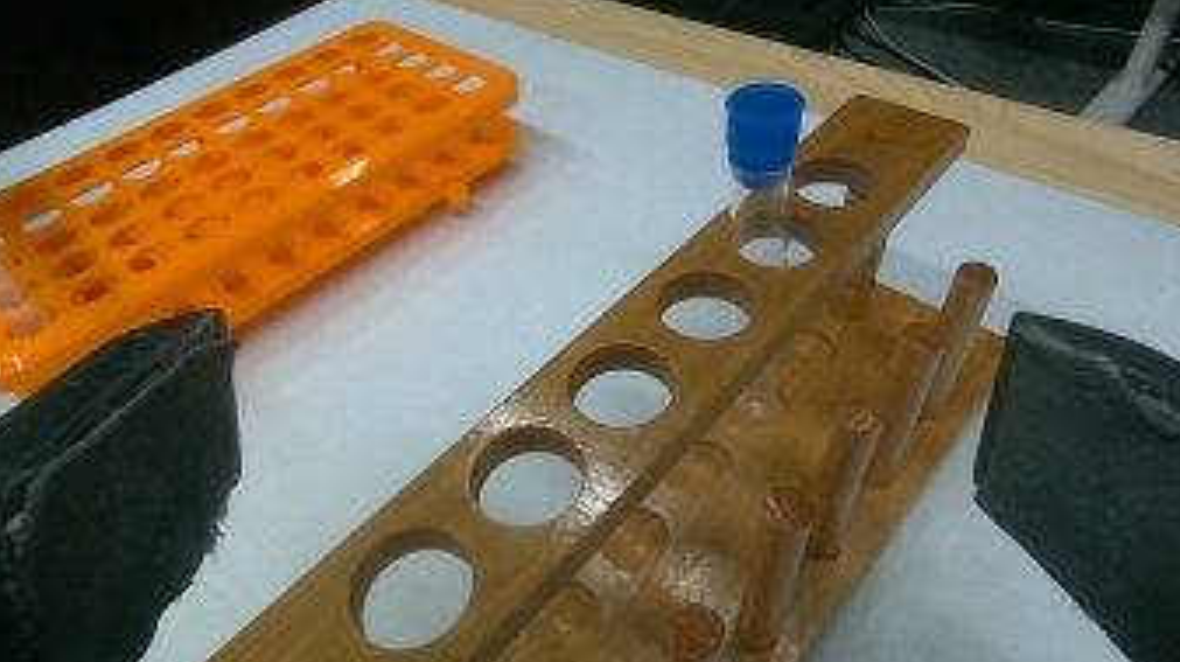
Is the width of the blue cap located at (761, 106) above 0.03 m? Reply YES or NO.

NO

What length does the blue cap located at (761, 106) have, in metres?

0.022

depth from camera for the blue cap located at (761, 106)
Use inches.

6.4

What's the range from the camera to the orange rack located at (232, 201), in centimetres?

30.4

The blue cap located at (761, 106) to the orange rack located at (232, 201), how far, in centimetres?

22.0

